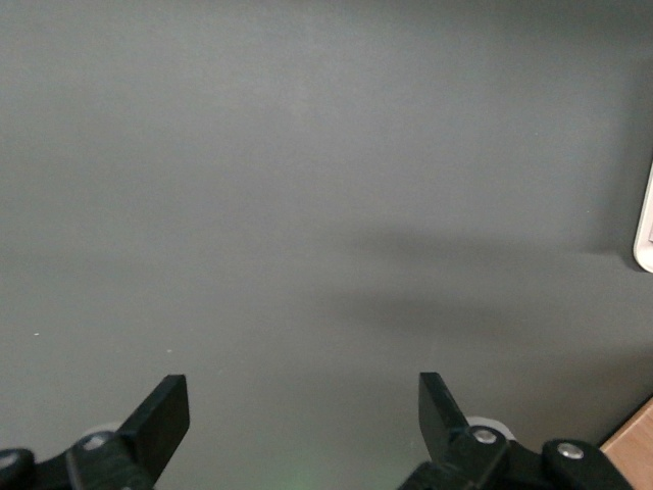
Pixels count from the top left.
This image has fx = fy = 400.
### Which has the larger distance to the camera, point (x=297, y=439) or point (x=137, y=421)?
point (x=297, y=439)

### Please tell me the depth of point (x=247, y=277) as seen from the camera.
21.4 inches

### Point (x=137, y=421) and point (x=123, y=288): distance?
20.1 inches

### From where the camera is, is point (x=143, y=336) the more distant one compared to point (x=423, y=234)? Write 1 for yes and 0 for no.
1

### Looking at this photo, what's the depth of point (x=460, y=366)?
21.8 inches

